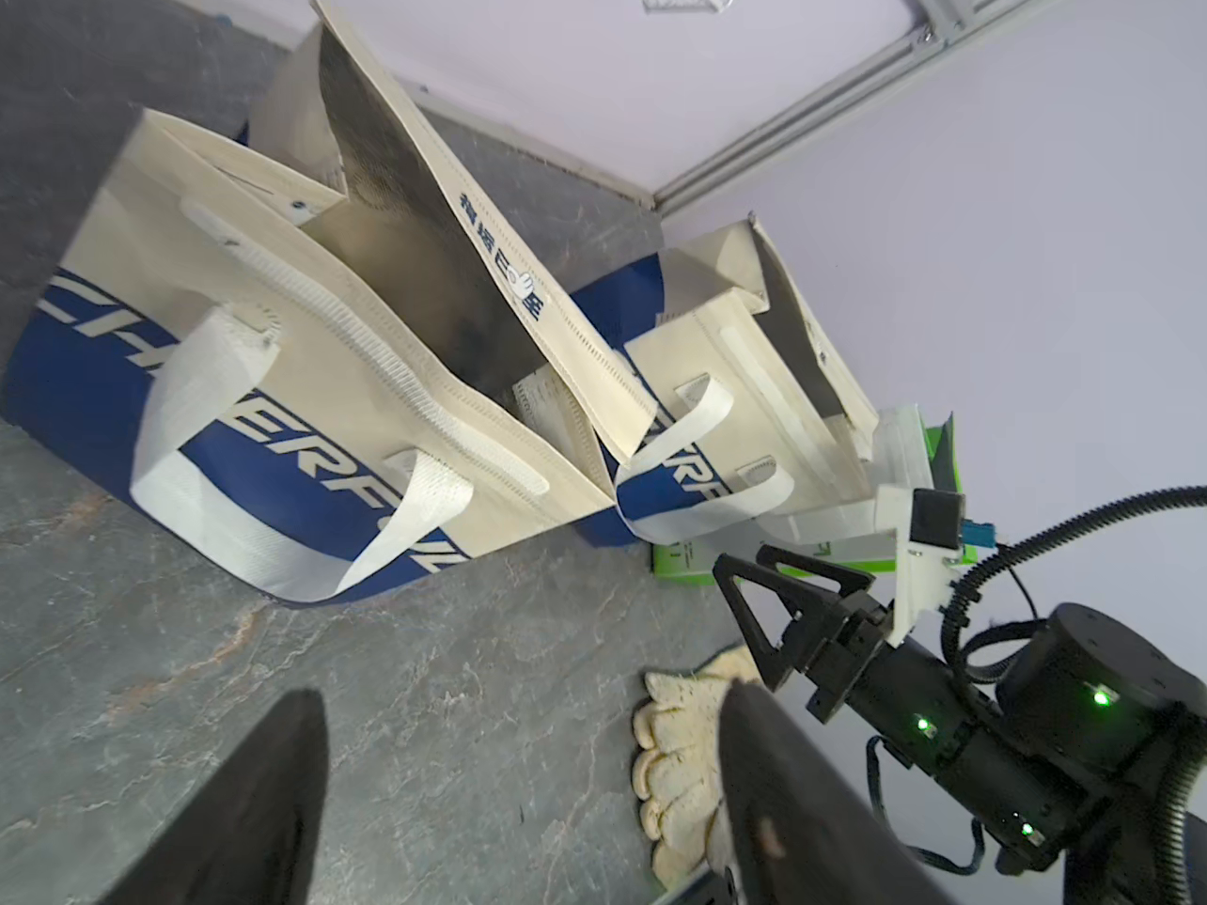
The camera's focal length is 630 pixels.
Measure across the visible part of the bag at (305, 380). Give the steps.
Real span ~ 19.7 cm
Endpoints: (122, 153), (454, 563)
Apparent span = sqrt((454 - 122)**2 + (563 - 153)**2) = 528 px
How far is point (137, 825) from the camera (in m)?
0.333
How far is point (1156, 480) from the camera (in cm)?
58.2
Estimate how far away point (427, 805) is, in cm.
44.0
